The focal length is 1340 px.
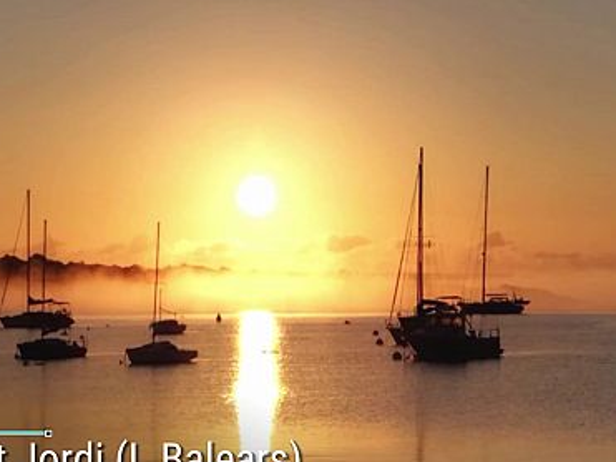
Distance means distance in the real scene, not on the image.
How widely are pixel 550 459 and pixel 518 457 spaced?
1.44 metres

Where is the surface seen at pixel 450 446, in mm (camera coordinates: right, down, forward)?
(6989, 10536, 65930)

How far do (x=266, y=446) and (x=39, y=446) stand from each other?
11.1 meters

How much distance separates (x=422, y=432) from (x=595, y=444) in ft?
33.2

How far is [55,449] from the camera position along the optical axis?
62.8 metres

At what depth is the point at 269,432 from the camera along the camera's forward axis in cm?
7302

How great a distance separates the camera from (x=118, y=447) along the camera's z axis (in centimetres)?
6312

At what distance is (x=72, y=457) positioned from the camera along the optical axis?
5776 cm

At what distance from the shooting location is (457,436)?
70.9m

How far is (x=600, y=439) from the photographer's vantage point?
68.6m

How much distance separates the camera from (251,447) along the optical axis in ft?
214

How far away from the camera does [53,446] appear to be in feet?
213

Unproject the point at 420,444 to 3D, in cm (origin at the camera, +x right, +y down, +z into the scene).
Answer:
(560, 1059, 6677)

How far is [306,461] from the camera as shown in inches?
2269

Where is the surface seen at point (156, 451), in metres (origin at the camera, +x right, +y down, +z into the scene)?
(-6.87, 10.00, 60.79)
